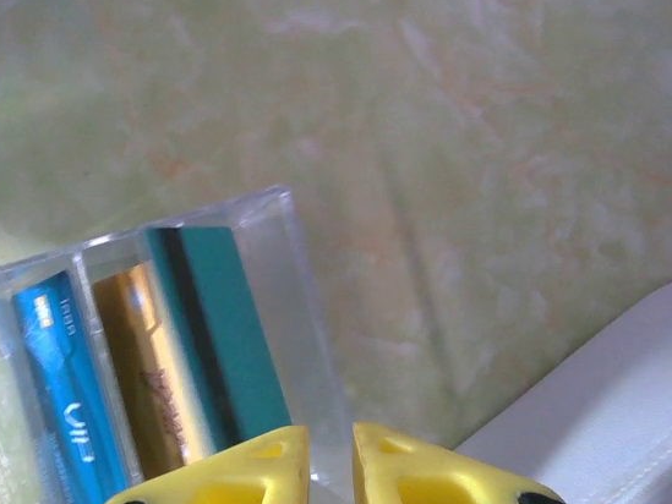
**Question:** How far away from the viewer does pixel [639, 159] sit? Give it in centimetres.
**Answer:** Close to 22.7 centimetres.

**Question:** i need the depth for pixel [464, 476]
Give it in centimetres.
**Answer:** That's 7.0 centimetres.

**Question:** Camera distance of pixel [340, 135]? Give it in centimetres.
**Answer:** Pixel [340, 135] sits about 20.8 centimetres away.

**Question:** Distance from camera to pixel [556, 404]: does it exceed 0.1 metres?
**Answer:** yes

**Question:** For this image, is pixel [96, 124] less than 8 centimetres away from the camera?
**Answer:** no

